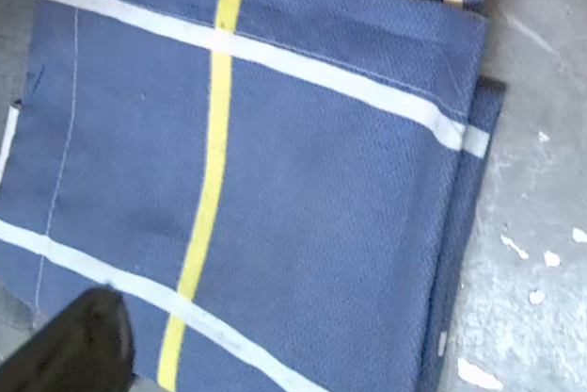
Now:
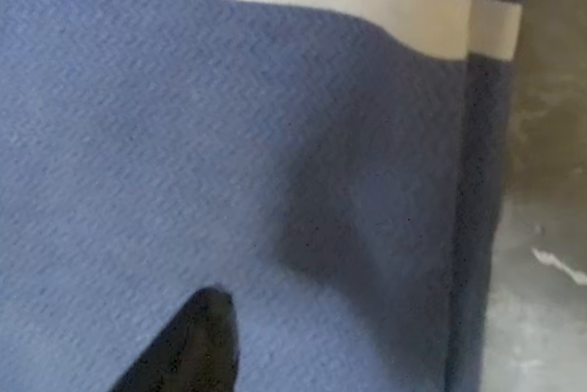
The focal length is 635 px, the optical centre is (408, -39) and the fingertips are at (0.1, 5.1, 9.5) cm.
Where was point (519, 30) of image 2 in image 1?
[486, 142]
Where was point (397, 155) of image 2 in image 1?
[427, 189]
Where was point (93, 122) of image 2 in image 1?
[298, 149]
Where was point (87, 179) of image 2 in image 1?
[290, 176]
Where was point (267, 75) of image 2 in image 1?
[379, 143]
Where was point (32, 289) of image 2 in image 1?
[255, 225]
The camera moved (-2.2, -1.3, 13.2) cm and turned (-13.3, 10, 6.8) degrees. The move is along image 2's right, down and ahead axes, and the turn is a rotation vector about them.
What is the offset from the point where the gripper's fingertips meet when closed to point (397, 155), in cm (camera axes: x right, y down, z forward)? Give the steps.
Same point in image 1: (427, 189)
Lens distortion: small, but non-square pixels can throw off triangulation
Depth by eye ≈ 9.7 cm
Right of the camera ≈ -0.2 cm
Down from the camera ≈ 2.8 cm
From the fingertips = (right, down, depth) − fingertips = (-0.2, 2.8, 9.7) − (0.1, 5.1, 9.5) = (-0.3, -2.3, 0.2) cm
Between the fingers? no
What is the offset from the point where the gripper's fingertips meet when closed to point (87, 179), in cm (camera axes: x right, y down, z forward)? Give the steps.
Same point in image 1: (290, 176)
Lens distortion: small, but non-square pixels can throw off triangulation
Depth by eye ≈ 11.4 cm
Right of the camera ≈ -5.8 cm
Down from the camera ≈ 3.7 cm
From the fingertips = (right, down, depth) − fingertips = (-5.8, 3.7, 11.4) − (0.1, 5.1, 9.5) = (-5.9, -1.4, 1.9) cm
Between the fingers? no
